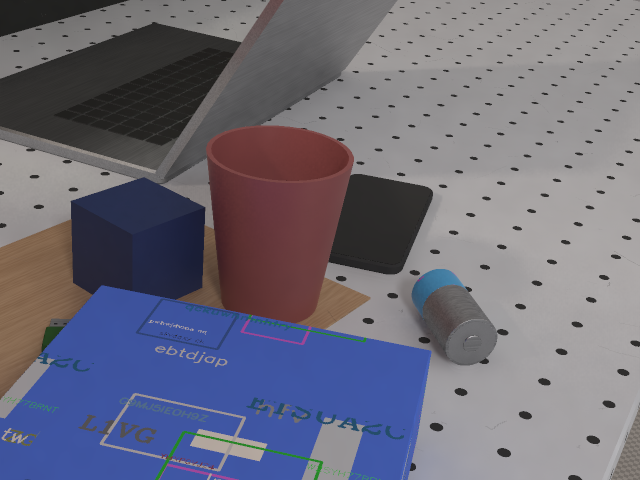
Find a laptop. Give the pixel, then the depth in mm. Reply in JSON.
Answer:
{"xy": [168, 78], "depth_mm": 974}

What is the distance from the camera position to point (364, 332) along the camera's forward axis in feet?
2.025

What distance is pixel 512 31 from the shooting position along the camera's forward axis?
1.305m

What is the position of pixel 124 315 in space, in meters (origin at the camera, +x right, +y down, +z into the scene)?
(-0.100, 0.038, 0.504)

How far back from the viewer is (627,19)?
1.422m

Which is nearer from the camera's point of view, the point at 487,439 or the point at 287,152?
the point at 487,439

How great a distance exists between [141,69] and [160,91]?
67 mm

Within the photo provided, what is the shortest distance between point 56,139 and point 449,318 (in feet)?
1.293

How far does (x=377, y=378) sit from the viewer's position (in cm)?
47.5

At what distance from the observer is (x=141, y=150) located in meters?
0.811

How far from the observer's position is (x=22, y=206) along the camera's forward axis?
28.71 inches

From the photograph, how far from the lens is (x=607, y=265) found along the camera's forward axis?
2.389 feet

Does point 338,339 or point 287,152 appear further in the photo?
point 287,152

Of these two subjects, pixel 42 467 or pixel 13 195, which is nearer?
pixel 42 467

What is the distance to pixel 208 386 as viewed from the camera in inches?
18.00

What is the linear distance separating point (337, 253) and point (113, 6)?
0.684m

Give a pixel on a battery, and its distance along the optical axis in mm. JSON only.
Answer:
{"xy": [454, 317], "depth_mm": 585}

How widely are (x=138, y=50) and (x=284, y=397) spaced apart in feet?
2.222

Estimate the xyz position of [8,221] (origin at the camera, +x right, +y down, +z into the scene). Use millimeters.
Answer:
(-222, -13, 706)
